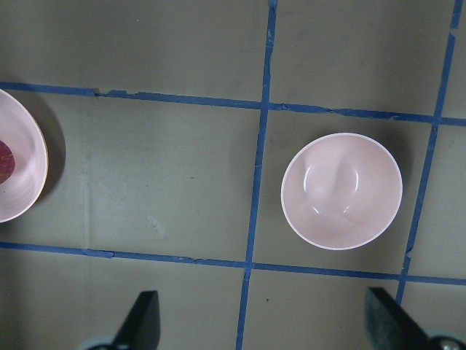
Prompt: Measure the sideways offset of the pink plate located at (342, 185) from the jaws.
Response: Right 5.5 inches.

Prompt: In the picture from the camera on the wrist, what's the up/down difference between the pink plate located at (342, 185) and the gripper's direction line?
Response: Up 0.5 inches.

Prompt: What is the depth gap between the gripper fingertips and the pink plate located at (342, 185), along the approach direction only?
Response: 12.7 inches.

